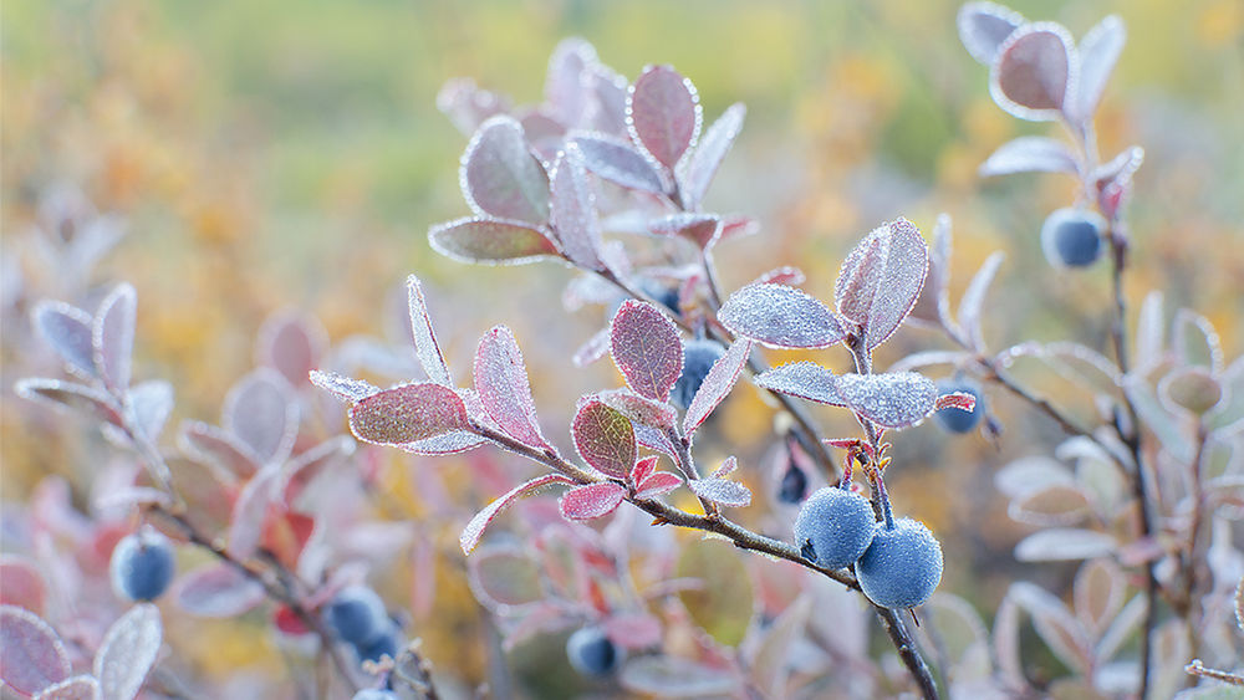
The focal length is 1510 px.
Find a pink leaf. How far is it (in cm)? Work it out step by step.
Position in the image: (882, 280)
Edge pixels: (865, 346), (907, 220)
Span in pixels = √((907 − 865)² + (346 − 220)²) = 133 px
Physical span ≈ 1.3 cm
Depth = focal length × physical span ÷ span in pixels = 1510 × 1.3 ÷ 133 = 14.8 cm
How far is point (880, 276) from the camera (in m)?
0.150
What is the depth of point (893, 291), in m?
0.150
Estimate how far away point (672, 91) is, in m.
0.183
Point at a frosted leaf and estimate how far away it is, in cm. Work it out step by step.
Position in the image: (492, 241)
Edge pixels: (428, 236), (556, 246)
Span in pixels = √((556 − 428)² + (246 − 236)²) = 128 px
Physical span ≈ 1.5 cm
Depth = focal length × physical span ÷ span in pixels = 1510 × 1.5 ÷ 128 = 17.7 cm
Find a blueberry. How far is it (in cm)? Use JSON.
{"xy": [901, 565], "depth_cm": 14.8}
